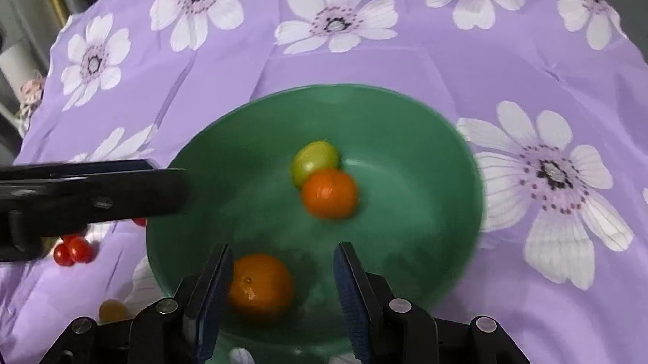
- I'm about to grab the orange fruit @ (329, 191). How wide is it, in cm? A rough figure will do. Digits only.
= 4
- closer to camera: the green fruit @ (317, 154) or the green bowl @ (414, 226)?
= green bowl
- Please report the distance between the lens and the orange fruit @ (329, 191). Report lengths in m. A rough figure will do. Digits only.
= 0.22
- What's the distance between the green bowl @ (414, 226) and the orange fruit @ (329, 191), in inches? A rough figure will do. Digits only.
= 3
